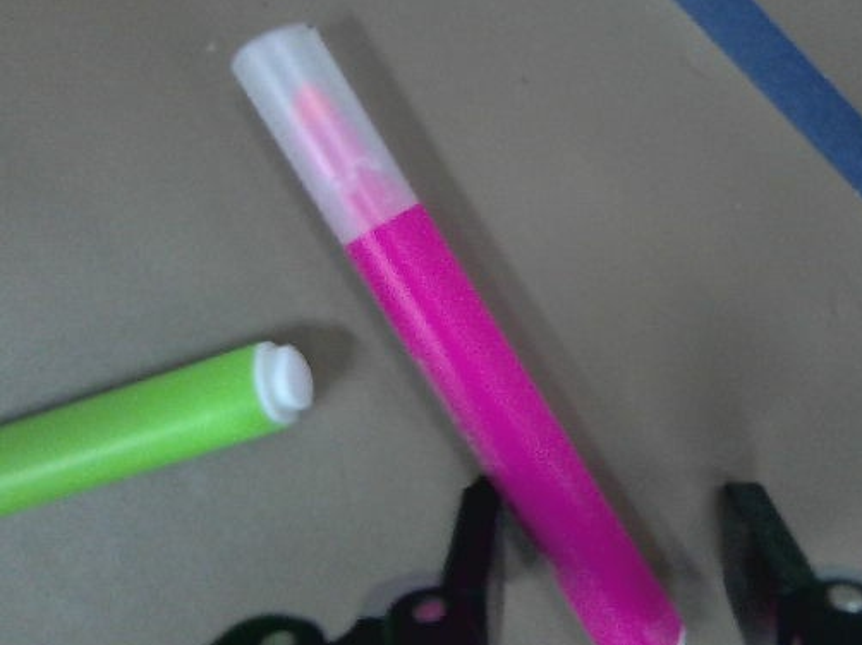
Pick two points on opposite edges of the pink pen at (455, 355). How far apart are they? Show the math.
True size ≈ 1.4 cm
Endpoints: (425, 374), (498, 329)
Size in pixels = √((498 − 425)² + (374 − 329)²) = 86 px
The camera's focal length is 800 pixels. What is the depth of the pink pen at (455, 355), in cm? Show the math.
Depth = focal length × true size ÷ size in pixels = 800 × 1.4 ÷ 86 = 13.0 cm
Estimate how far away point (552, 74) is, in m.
0.14
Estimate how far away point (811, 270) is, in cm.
14.5
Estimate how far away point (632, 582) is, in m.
0.14
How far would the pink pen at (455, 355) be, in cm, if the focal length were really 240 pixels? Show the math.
Depth = focal length × true size ÷ size in pixels = 240 × 1.4 ÷ 86 = 3.9 cm
